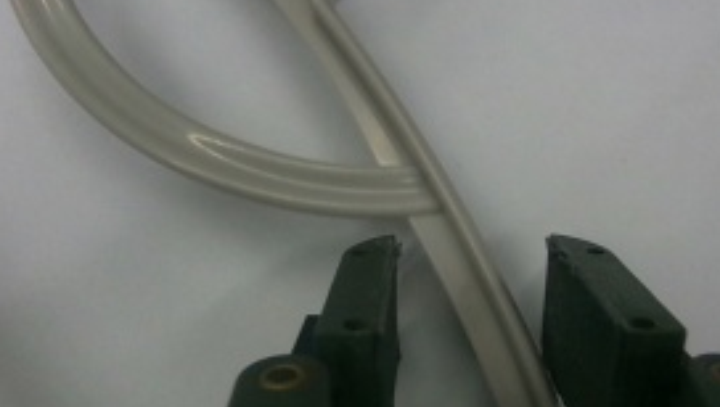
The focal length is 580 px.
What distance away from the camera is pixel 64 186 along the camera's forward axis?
4.92 inches

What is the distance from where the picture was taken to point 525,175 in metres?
0.12

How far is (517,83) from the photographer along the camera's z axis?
125 millimetres

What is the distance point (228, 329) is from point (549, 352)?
2.08 inches

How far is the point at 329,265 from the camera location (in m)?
0.10

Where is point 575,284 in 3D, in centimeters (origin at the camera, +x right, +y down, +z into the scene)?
(3.0, 1.1, 7.7)

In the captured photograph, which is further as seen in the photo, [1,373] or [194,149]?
[1,373]

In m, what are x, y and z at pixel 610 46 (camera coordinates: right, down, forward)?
(0.056, -0.035, 0.125)

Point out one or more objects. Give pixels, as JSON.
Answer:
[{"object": "hanger", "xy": [488, 323]}]

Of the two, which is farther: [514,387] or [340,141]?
[340,141]

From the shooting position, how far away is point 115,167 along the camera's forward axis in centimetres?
10.9

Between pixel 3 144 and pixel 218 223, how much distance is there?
60mm

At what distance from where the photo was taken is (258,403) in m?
0.06

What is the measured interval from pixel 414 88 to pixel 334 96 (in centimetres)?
1.7

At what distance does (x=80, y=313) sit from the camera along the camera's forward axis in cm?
11.0

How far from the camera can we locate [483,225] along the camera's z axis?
116 mm

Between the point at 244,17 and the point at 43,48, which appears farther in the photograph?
the point at 244,17

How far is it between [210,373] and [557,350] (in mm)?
56
